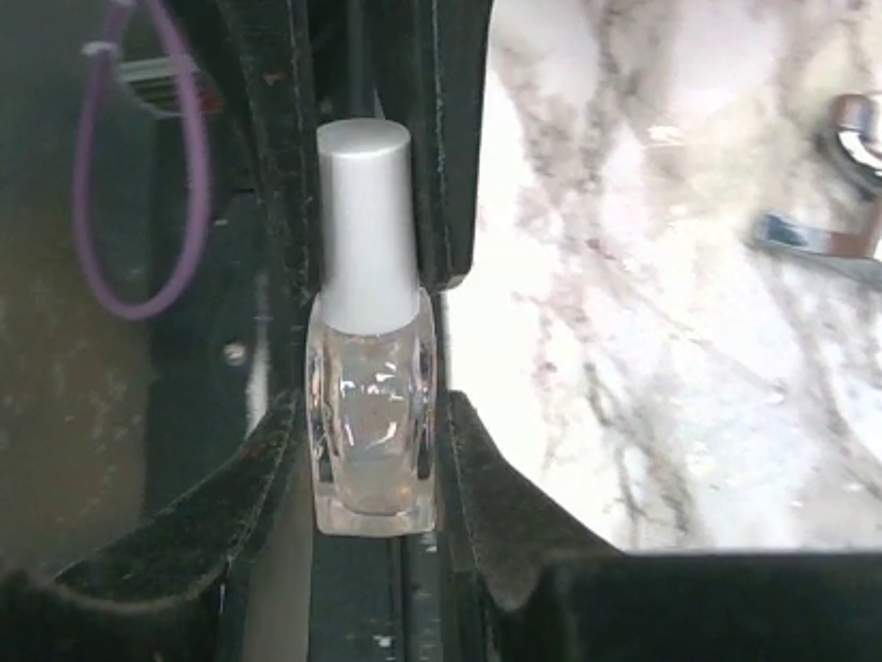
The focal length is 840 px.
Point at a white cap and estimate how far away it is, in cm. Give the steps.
Position in the image: (371, 290)
Edges: (365, 120), (371, 332)
Size in the image = √((371 − 365)² + (332 − 120)²) = 212 px
True size ≈ 3.2 cm
Distance from the camera = focal length × true size / size in the image = 840 × 3.2 / 212 = 12.7 cm
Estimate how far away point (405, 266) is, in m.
0.126
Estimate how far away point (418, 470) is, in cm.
13.4
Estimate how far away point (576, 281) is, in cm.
40.3
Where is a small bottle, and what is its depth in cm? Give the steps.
Position in the image: (371, 335)
Edges: (309, 328), (433, 328)
Size in the image = 433 − 309 = 124 px
True size ≈ 2.0 cm
Distance from the camera = focal length × true size / size in the image = 840 × 2.0 / 124 = 13.5 cm
